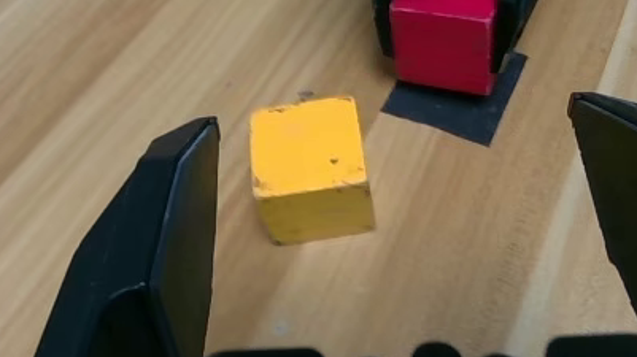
required jaw opening for the yellow block at (x=310, y=181) ... 4 centimetres
